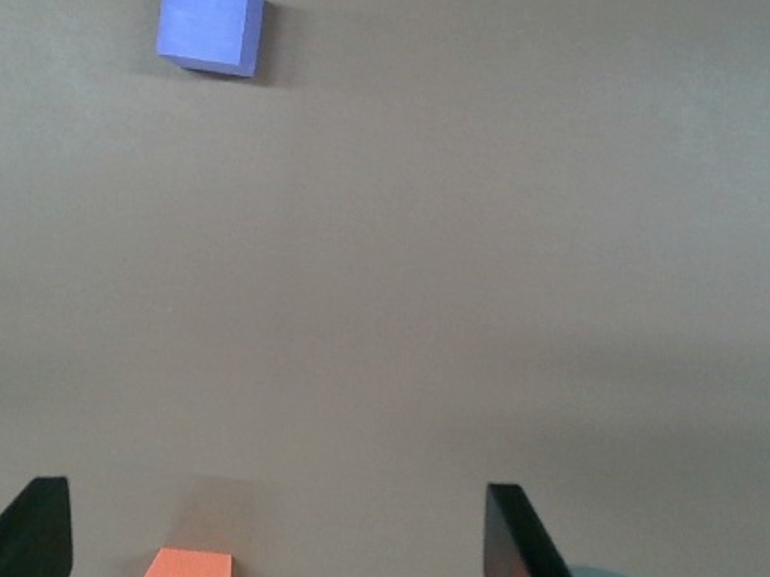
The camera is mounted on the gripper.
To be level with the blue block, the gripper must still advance 341 mm.
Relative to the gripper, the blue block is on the left.
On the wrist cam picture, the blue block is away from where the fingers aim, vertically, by 179 mm up.
